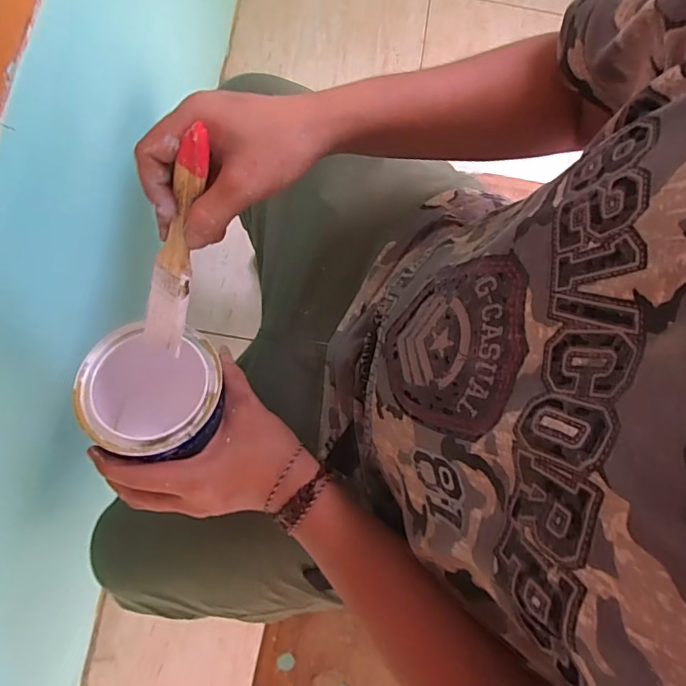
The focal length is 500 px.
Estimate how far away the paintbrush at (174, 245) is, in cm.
32.9
